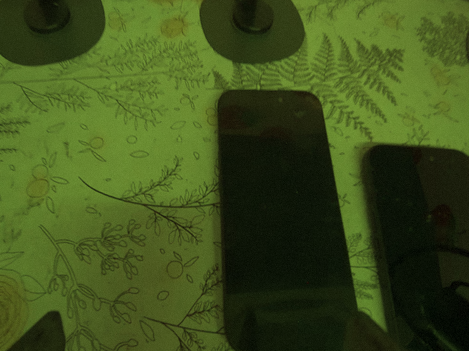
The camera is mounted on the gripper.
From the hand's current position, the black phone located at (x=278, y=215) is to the right.
